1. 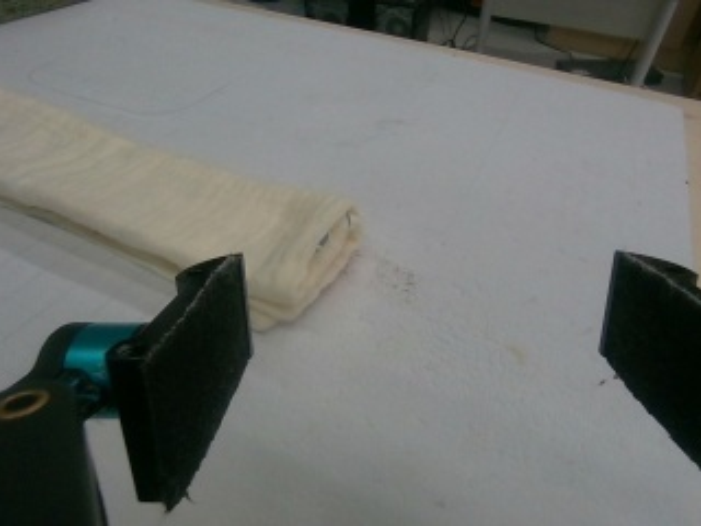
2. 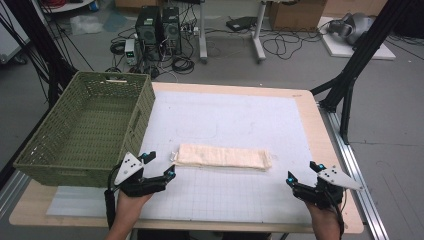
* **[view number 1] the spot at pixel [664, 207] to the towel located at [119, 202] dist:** 11.7 in
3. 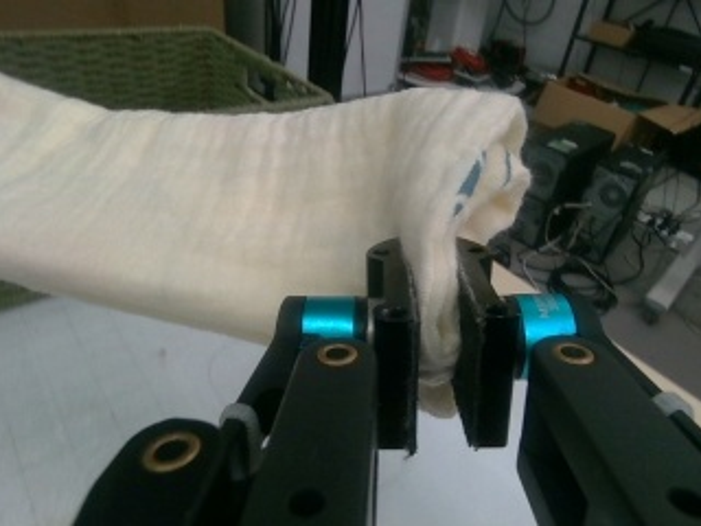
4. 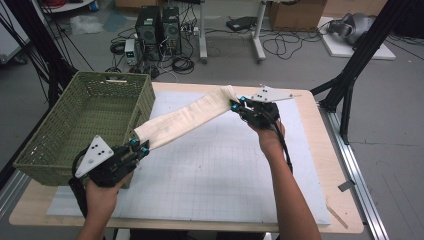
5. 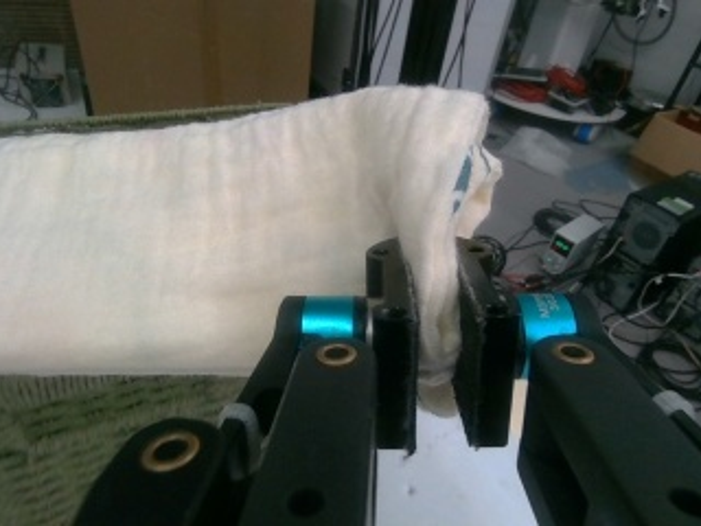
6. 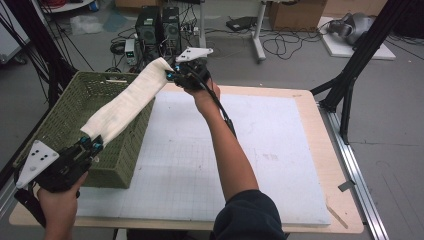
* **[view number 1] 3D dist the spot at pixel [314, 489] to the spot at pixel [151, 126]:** 10.5 in
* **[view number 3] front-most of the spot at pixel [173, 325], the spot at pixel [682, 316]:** The spot at pixel [173, 325]
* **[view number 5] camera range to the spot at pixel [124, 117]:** 15.6 in
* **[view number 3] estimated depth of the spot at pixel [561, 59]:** 120.3 in
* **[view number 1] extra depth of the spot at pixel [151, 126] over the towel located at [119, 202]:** 3.8 in
